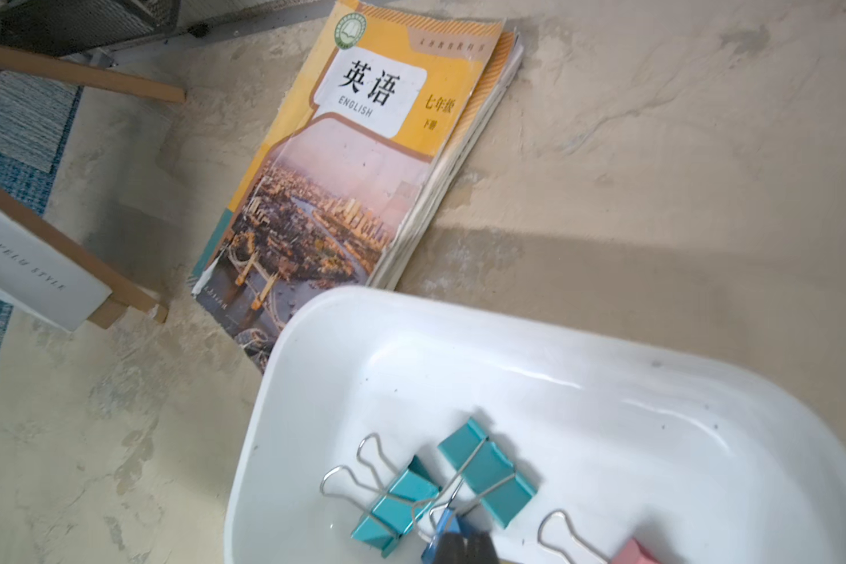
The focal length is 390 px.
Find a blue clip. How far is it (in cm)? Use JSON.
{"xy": [488, 472], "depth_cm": 20.7}
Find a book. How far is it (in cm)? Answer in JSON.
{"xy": [393, 97], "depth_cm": 27.6}
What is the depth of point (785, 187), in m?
0.19
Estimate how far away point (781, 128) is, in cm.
19.1
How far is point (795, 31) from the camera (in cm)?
19.5
